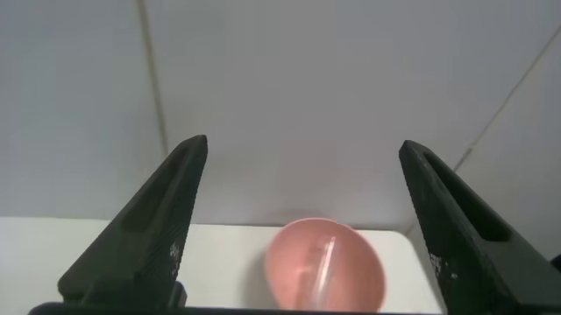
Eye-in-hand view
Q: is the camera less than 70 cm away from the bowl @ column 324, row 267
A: yes
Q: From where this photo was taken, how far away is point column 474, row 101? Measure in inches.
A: roughly 13.0 in
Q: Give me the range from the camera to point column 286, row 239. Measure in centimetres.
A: roughly 37.9 cm
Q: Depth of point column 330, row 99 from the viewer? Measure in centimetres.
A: roughly 31.6 cm
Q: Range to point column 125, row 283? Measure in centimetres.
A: roughly 6.8 cm
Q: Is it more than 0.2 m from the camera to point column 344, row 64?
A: yes
